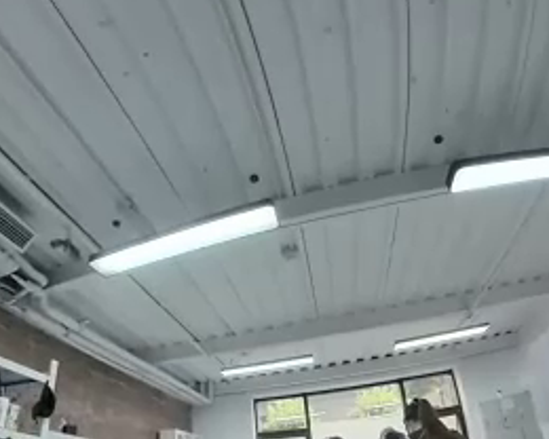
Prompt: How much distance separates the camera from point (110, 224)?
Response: Roughly 220 cm.

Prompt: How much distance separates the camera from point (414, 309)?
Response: Roughly 356 cm.

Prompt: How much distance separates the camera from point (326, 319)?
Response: Roughly 367 cm.

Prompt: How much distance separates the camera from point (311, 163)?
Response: Roughly 209 cm.

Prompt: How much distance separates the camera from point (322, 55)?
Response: Roughly 163 cm.

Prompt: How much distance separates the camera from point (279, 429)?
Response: Roughly 431 cm.

